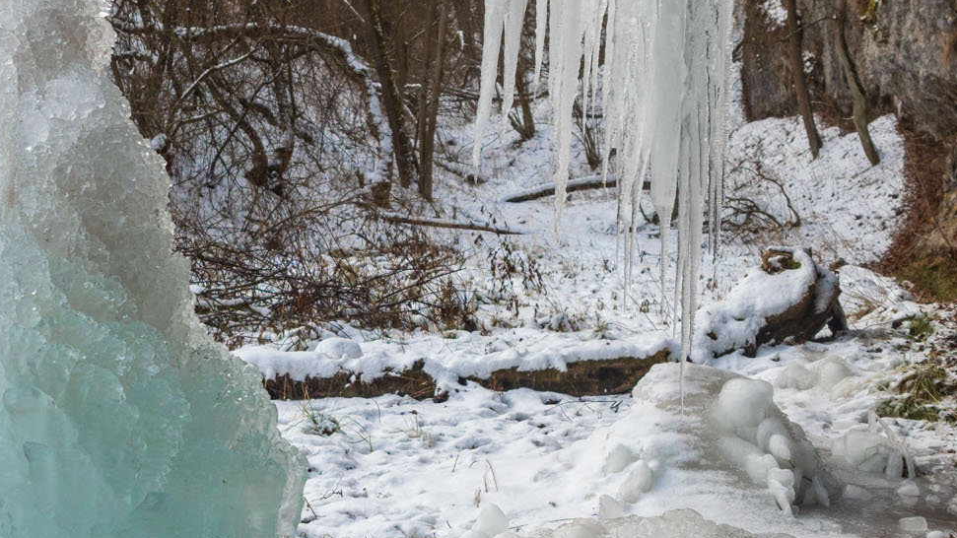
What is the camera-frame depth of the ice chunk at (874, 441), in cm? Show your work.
Edges: (831, 443), (916, 465)
Real size across the line of sight: about 40.6 cm
Size in pixels = sqrt((916 - 831)^2 + (465 - 443)^2) = 88 px
Focal length: about 1070 px
Distance = focal length * real size / size in pixels = 1070 * 40.6 / 88 = 493.7 cm
